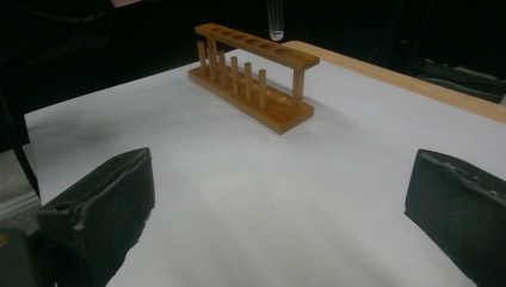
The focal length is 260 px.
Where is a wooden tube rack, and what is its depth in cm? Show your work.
Pixel: (278, 109)
Edge pixels: (241, 109), (264, 40)
Size in pixels = sqrt((264 - 241)**2 + (109 - 40)**2) = 73 px
Physical size ~ 10.2 cm
Distance from the camera = focal length * physical size / size in pixels = 260 * 10.2 / 73 = 36.3 cm
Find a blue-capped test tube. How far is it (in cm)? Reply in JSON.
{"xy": [276, 26], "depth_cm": 25.8}
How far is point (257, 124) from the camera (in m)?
0.358
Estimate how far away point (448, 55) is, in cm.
177.3
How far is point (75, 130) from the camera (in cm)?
36.6
